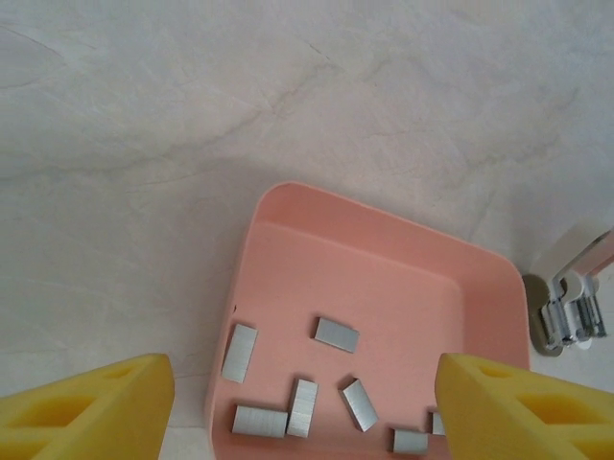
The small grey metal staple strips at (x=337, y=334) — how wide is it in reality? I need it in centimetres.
1.4 centimetres wide.
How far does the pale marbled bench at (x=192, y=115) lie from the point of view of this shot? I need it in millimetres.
217 millimetres or so.
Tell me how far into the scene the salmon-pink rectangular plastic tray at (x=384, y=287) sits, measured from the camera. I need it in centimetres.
Depth: 24.0 centimetres.
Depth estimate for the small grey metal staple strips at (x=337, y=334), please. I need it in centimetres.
It's about 21.2 centimetres away.
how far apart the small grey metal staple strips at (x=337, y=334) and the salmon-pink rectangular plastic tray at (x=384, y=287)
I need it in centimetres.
Just about 4.9 centimetres.
